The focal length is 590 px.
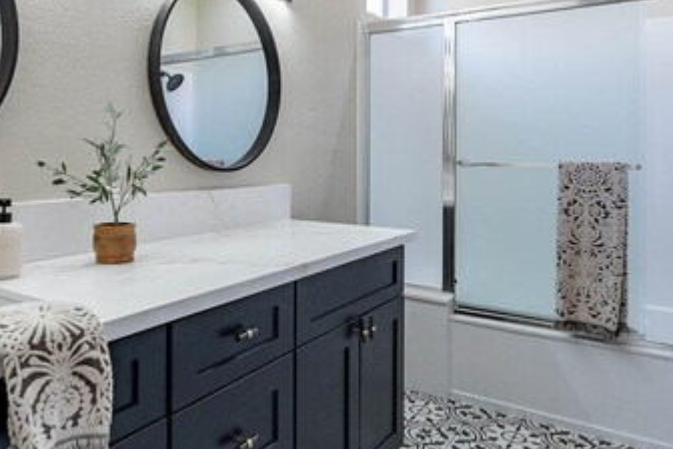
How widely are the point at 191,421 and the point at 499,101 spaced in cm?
224

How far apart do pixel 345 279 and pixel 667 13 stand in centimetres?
260

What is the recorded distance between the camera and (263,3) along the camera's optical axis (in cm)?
233

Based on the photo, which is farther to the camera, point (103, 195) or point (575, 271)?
point (575, 271)

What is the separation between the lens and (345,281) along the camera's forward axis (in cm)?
181

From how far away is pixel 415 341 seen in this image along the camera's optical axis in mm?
3049

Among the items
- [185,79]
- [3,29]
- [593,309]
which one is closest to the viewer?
[3,29]

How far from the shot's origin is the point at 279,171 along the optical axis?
8.25ft

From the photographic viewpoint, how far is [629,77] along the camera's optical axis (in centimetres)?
264

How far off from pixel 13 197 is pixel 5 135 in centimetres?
16

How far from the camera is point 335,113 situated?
9.60 feet

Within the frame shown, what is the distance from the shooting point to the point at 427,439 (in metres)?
2.56

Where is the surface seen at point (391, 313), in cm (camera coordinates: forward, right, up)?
(214, 18, -30)

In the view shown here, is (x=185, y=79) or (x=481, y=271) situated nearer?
(x=185, y=79)

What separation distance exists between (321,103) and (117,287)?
1.77 m

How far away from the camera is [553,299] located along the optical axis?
2839 millimetres

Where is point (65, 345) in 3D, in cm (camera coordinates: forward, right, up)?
(87, -41, -18)

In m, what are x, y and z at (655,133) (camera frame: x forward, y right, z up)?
(3.37, 1.70, 0.51)

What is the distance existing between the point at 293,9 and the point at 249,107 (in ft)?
1.83

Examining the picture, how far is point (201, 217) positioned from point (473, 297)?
1.55 m

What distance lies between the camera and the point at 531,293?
9.49ft

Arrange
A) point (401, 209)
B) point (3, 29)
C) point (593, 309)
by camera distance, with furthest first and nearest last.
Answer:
1. point (401, 209)
2. point (593, 309)
3. point (3, 29)

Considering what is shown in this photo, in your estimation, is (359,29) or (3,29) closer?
(3,29)
